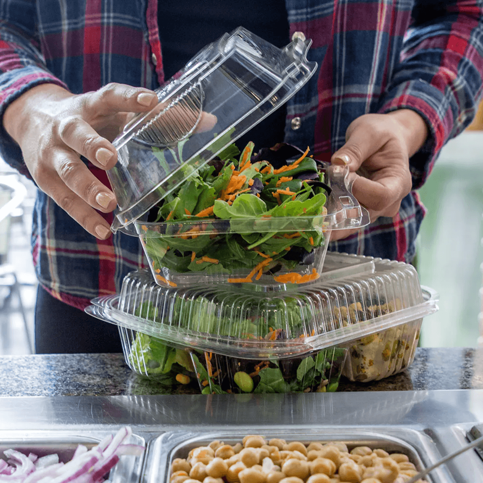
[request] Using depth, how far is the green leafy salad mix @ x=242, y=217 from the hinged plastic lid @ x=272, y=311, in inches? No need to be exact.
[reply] About 3 in apart.
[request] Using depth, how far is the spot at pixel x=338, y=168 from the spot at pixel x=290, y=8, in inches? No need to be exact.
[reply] About 8 in apart.
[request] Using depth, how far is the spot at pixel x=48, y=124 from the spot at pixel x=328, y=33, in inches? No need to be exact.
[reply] About 11 in apart.
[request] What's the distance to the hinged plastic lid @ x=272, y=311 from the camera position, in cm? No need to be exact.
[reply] Roughly 58 cm from the viewpoint.
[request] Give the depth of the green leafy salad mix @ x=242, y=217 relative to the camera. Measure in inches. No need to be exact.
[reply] Somewhere near 22 in.
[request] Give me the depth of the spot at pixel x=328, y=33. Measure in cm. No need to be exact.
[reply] 77 cm.
